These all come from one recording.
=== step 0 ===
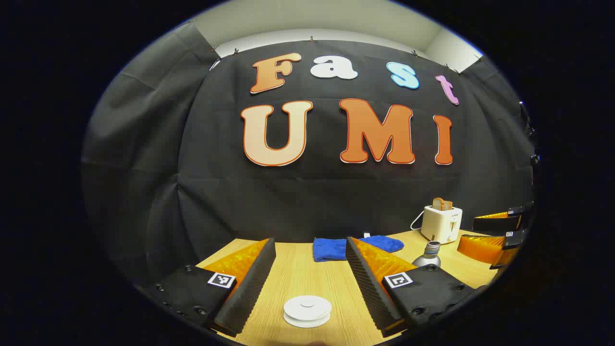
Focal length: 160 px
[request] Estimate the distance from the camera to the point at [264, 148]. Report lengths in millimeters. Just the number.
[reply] 624
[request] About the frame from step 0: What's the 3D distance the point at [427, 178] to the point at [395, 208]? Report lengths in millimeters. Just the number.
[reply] 235
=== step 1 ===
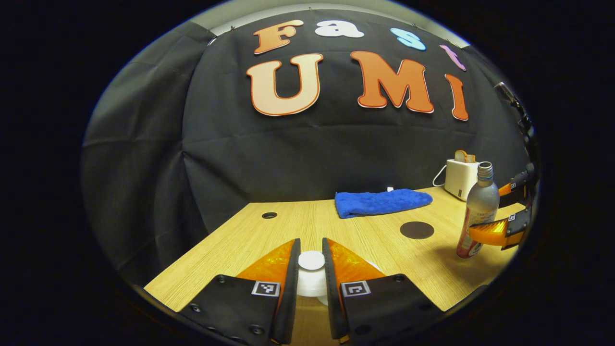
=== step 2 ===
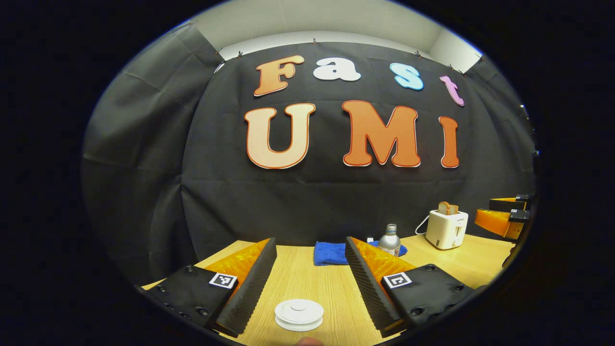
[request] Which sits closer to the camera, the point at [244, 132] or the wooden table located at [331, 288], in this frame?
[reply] wooden table located at [331, 288]
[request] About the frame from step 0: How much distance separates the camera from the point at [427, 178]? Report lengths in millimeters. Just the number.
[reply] 579
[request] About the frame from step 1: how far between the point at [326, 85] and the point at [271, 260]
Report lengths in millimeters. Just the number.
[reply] 614
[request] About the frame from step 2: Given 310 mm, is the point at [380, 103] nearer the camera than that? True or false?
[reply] False.
